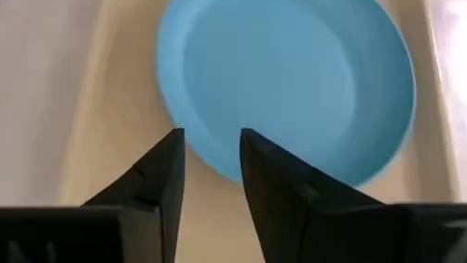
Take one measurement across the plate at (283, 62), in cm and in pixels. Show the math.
Real span ≈ 25.3 cm
Edges: (157, 61), (412, 71)
Span in the image = √((412 − 157)² + (71 − 61)²) = 255 px
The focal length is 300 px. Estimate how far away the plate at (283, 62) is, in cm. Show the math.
Distance = focal length × real span / span in the image = 300 × 25.3 / 255 = 29.8 cm
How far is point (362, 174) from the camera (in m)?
0.268
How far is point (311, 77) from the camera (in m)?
0.314
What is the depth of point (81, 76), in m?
0.300
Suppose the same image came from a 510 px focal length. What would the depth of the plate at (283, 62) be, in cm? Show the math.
Distance = focal length × real span / span in the image = 510 × 25.3 / 255 = 50.6 cm
